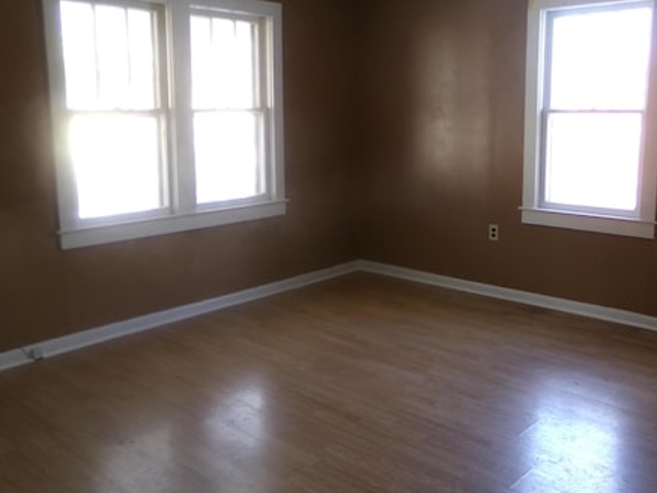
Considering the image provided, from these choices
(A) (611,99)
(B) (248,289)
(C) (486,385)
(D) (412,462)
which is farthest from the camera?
(B) (248,289)

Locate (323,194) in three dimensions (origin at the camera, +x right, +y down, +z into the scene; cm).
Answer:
(-4, -45, 554)

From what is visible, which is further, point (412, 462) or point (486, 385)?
point (486, 385)

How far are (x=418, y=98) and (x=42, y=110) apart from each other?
288 centimetres

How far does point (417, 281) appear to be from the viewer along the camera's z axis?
5.54 m

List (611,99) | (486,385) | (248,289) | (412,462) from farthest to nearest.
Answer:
(248,289)
(611,99)
(486,385)
(412,462)

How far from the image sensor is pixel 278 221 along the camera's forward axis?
519 centimetres

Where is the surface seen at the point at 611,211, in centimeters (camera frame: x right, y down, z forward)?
(194, -24, 434)

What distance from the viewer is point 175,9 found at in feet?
13.9

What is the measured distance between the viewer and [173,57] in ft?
14.0

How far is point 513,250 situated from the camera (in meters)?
4.88

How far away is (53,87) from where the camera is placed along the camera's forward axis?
372 centimetres

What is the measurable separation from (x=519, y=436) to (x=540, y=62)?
2.75m

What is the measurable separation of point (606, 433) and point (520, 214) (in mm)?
2144

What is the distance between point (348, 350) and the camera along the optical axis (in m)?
4.01

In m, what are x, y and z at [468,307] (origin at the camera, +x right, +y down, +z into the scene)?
(1.05, 0.45, 4.81)

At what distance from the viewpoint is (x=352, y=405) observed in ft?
10.8

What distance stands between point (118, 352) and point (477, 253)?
109 inches

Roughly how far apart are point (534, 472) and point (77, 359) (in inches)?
104

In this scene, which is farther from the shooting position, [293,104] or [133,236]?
[293,104]

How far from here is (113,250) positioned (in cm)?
418

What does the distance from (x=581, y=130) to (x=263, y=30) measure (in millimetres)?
2458

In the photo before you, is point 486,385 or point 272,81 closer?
point 486,385
